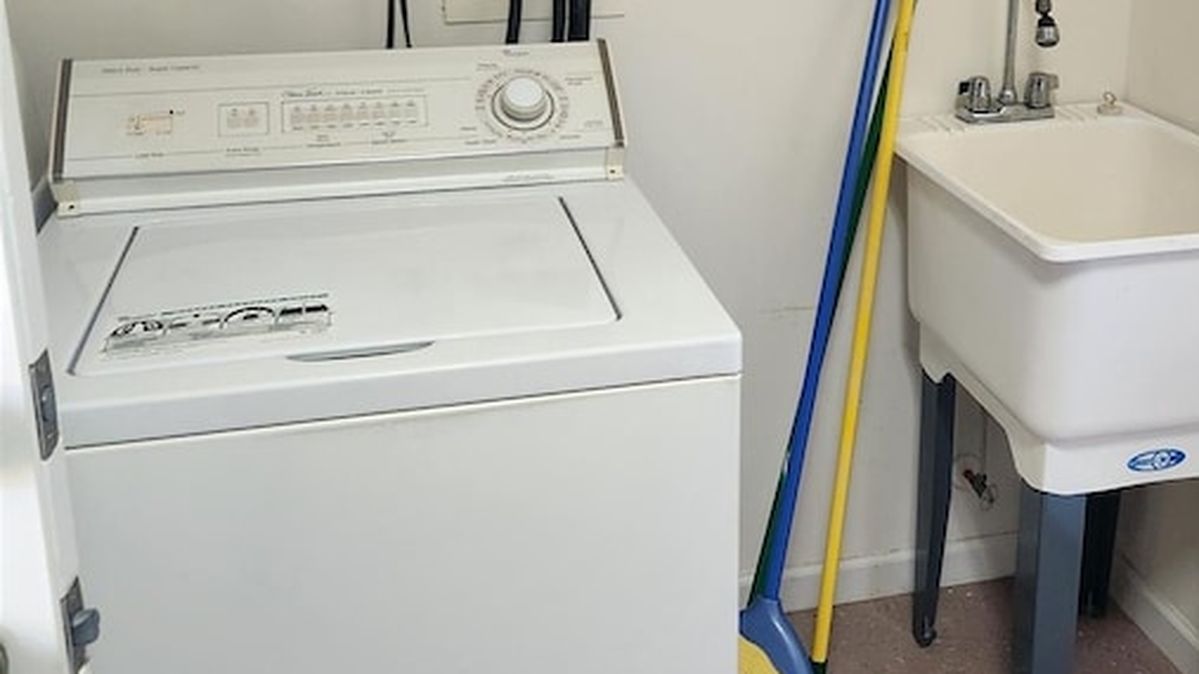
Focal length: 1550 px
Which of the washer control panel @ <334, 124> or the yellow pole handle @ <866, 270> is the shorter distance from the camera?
The washer control panel
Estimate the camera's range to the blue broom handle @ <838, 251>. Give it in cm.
217.0 cm
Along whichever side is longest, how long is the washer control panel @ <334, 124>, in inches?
26.3 in
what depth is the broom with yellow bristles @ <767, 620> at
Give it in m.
2.032 m
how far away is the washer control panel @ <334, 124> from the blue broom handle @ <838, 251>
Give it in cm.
71.8 cm
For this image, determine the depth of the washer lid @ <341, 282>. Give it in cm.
155.7 cm
